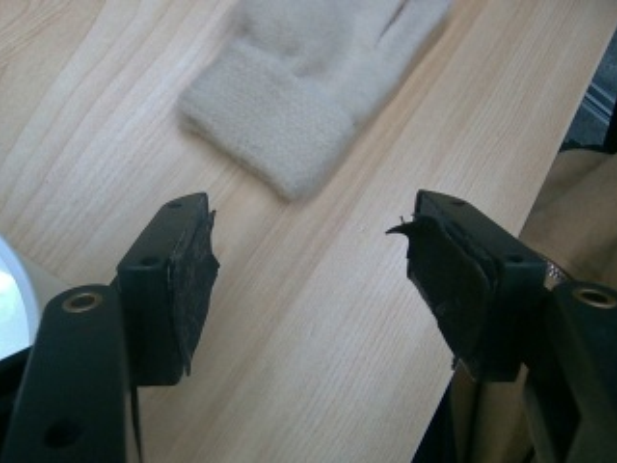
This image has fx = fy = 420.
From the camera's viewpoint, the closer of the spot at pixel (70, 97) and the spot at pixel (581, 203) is the spot at pixel (70, 97).
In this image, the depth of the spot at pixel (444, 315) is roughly 0.09 metres.
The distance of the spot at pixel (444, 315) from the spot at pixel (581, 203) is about 0.22 metres.
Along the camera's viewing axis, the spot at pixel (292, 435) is 0.18 metres out.
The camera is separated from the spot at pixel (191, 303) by 0.09 metres.
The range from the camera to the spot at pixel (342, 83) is 0.22 metres.
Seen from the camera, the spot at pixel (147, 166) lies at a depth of 0.19 metres.
